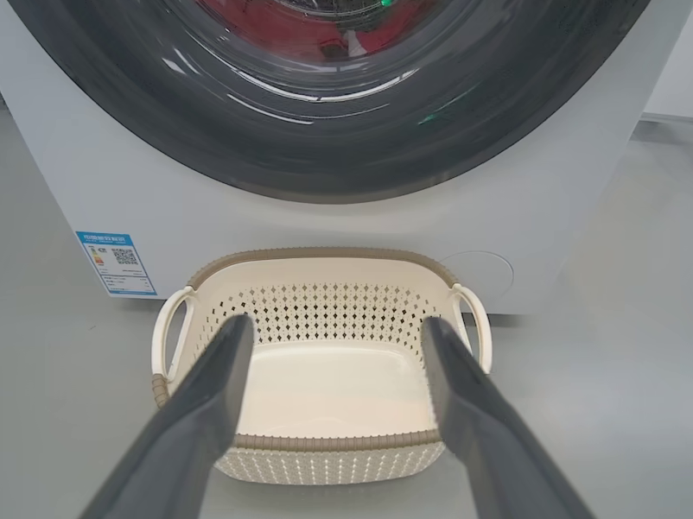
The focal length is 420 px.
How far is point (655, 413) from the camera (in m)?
0.498
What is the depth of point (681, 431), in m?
0.483
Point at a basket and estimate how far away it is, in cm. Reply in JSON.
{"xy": [334, 425], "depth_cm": 47.3}
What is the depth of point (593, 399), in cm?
51.1
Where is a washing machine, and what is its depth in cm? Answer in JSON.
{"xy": [270, 101], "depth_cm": 36.3}
